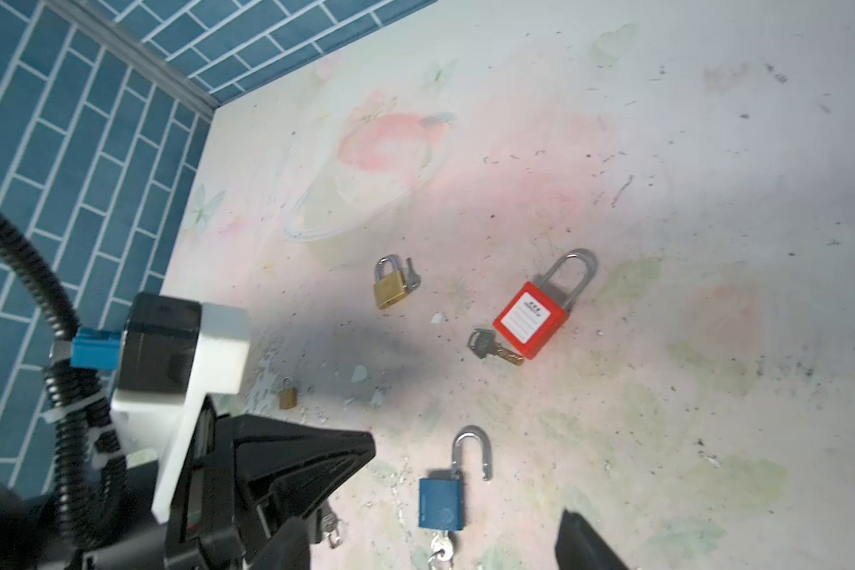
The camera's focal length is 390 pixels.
Q: Which of the two gets the larger horizontal pixel coordinate, the brass padlock at [396, 285] or the red padlock at [532, 317]?
A: The red padlock
Q: Which way would you flick the red padlock at [532, 317], right or left from the camera's view, to widen its gap to the brass padlock at [396, 285]?
A: Right
Q: To nudge the silver-headed key at [485, 346] with the gripper, which way should the gripper head, left or right, from the camera's view?
A: Right
Q: Tearing strips off a print of this image starting at its top, which of the brass padlock at [396, 285] or the blue padlock at [438, 492] is torn away first?
A: The brass padlock
